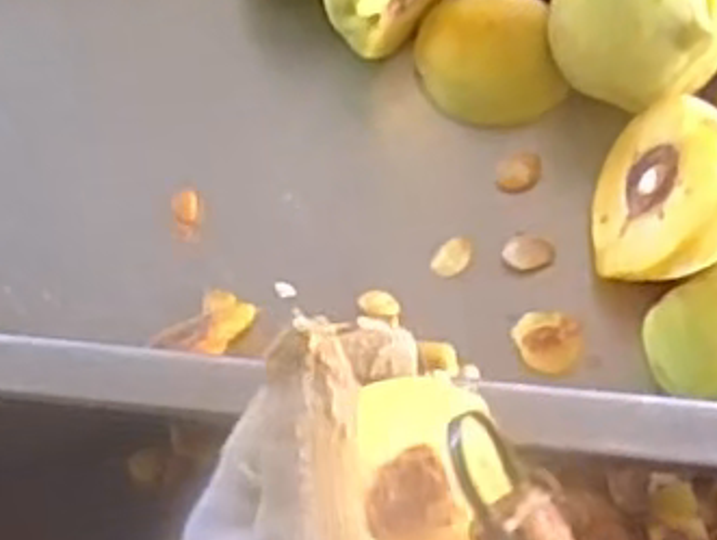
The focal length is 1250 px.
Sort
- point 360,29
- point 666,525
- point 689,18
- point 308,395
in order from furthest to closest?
point 666,525, point 360,29, point 689,18, point 308,395

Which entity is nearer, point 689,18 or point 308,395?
point 308,395

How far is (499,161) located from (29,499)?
555 mm

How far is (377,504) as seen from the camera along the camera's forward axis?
1.105 ft

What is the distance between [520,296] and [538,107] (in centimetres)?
7.8

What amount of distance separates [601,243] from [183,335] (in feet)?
0.519

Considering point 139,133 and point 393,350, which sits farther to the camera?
point 139,133

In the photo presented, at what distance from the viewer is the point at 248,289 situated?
47.3 cm

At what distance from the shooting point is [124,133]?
49.5 cm

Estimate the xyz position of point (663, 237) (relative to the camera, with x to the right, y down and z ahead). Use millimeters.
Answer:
(106, -11, 435)

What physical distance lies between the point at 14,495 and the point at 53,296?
48.1 cm

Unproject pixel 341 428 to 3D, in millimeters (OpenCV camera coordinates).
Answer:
(-4, 39, 314)

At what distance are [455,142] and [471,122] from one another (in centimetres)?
1.0

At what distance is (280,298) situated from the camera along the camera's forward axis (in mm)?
471

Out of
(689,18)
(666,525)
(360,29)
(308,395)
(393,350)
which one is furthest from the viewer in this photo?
(666,525)

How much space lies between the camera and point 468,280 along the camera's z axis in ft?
1.561

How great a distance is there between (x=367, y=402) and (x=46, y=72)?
237 mm

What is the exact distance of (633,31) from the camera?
450mm

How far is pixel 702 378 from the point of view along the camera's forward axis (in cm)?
43.4

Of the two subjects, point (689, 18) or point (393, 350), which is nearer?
point (393, 350)

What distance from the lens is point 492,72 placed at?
49.0 centimetres

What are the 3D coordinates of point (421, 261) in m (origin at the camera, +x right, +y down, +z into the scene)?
(0.024, -0.003, 0.479)

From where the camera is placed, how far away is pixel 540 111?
494 millimetres
